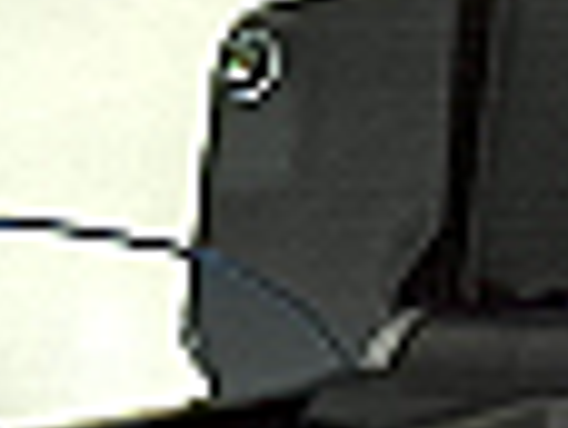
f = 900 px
Q: Guess how far pixel (403, 154) is from the lens. Roughly is fine. Tell me briefly.
A: The distance between the lens and pixel (403, 154) is 59 cm.
Q: Need to know the nearer one: pixel (14, 24) or pixel (433, 233). Use a full sentence.
A: Weighing pixel (14, 24) against pixel (433, 233) for camera distance, the nearer is pixel (433, 233).
Q: Tell me the distance from the camera to pixel (363, 154). Roughly is fine. Tell me briefly.
A: The distance between the lens and pixel (363, 154) is 61 cm.
